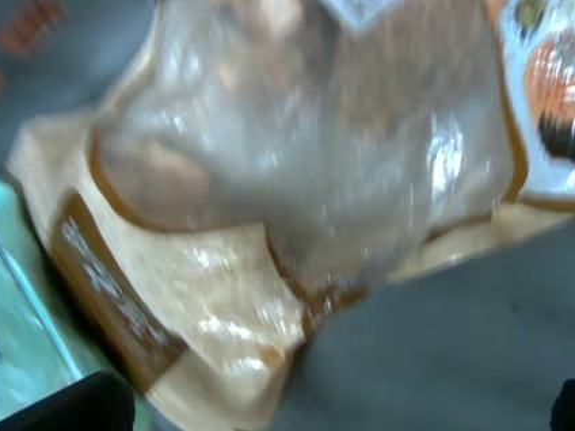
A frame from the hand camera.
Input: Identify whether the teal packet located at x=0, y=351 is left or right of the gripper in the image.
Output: left
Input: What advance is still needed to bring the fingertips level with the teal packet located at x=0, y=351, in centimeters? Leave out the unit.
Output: 4.8
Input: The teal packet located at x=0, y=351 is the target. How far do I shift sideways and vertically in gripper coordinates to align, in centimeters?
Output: left by 11.7, down by 2.8
